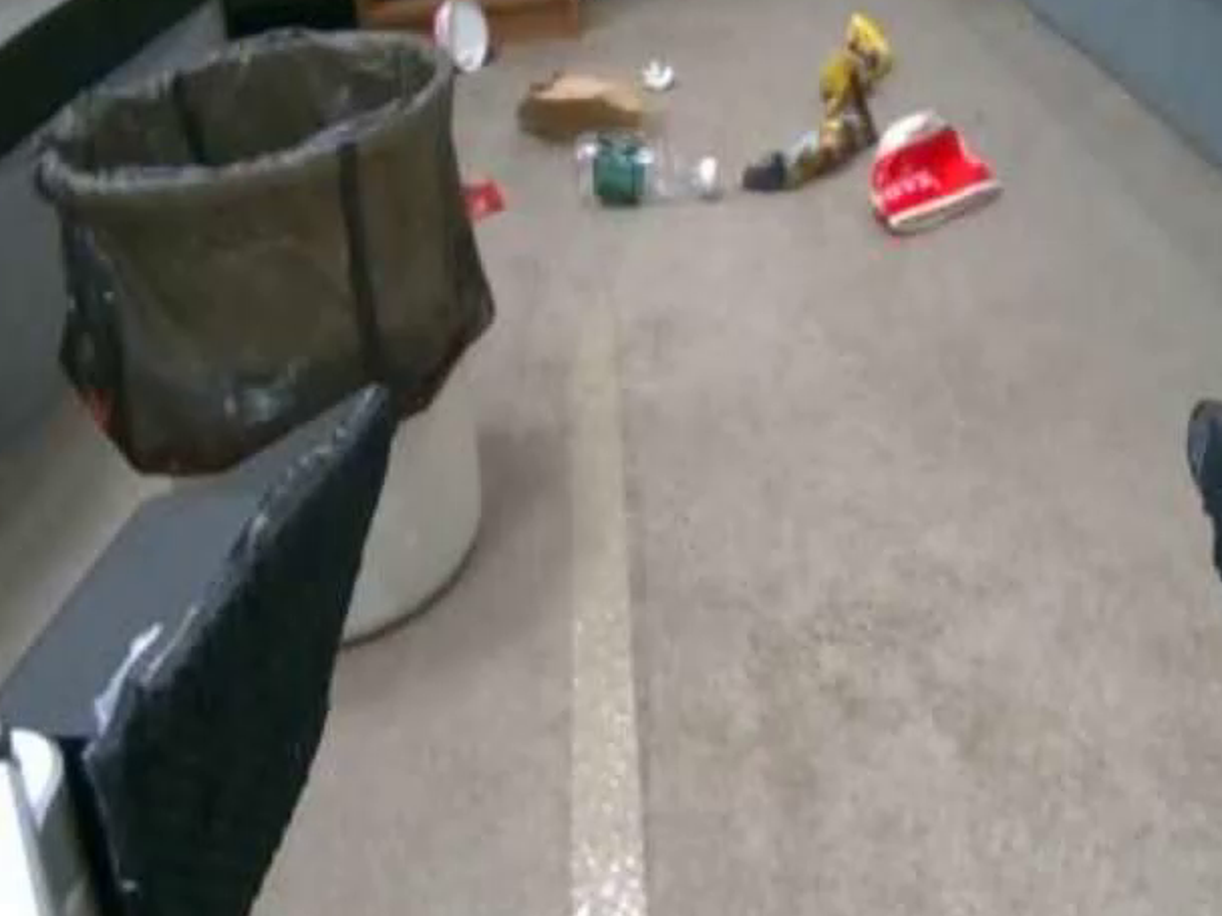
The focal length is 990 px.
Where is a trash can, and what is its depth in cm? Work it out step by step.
Position in the image: (264, 262)
Endpoints: (64, 282), (465, 214)
Apparent size = sqrt((465 - 64)^2 + (282 - 214)^2) = 407 px
Real size: about 22.2 cm
Depth = focal length * real size / apparent size = 990 * 22.2 / 407 = 54.0 cm
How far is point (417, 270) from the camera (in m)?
0.58
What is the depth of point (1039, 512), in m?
0.66
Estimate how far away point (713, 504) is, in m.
0.70
